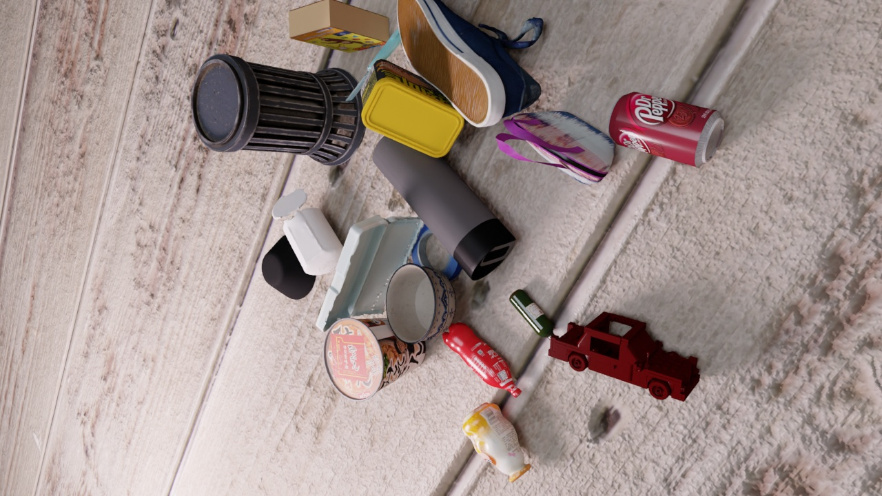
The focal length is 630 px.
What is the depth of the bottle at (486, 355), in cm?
90.5
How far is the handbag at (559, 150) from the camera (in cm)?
74.8
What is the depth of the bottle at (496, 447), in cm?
89.0
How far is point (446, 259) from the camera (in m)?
0.948
